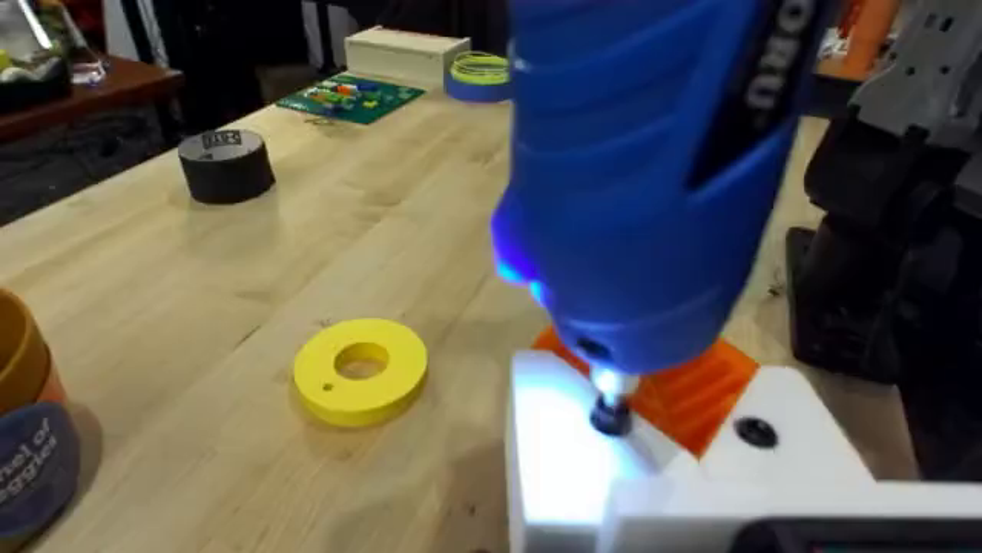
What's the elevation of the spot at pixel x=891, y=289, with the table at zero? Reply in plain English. Relative to the table, the height of the spot at pixel x=891, y=289 is 5.6 centimeters.
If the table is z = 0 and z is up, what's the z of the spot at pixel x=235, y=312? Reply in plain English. Measured up from the table, the spot at pixel x=235, y=312 is at 0.0 centimeters.
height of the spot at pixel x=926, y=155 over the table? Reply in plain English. The spot at pixel x=926, y=155 is 15.4 centimeters above the table.
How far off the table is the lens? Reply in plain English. The camera is 28.6 centimeters above the table.
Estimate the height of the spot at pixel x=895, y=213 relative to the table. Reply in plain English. Relative to the table, the height of the spot at pixel x=895, y=213 is 11.5 centimeters.
